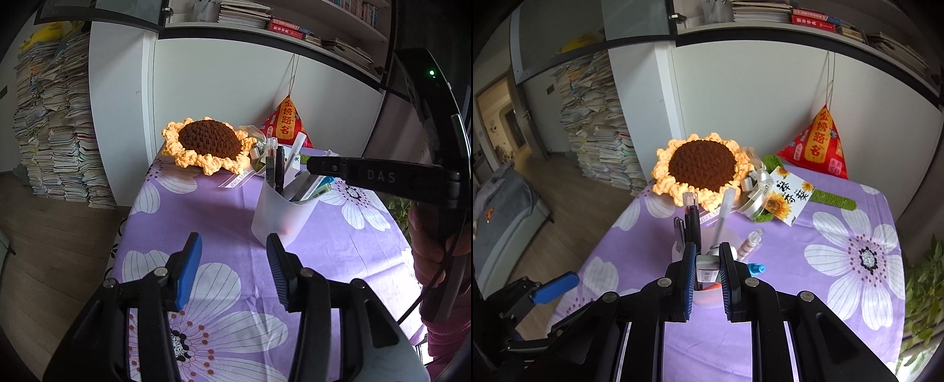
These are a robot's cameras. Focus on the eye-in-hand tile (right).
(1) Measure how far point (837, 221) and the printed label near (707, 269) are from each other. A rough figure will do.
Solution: 29cm or so.
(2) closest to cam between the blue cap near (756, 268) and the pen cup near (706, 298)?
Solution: The blue cap is closer to the camera.
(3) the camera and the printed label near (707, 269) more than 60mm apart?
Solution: Yep.
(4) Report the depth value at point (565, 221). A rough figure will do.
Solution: That's 108cm.
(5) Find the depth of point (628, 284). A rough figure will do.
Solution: Somewhere near 24cm.
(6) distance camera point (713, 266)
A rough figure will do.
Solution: About 11cm from the camera.
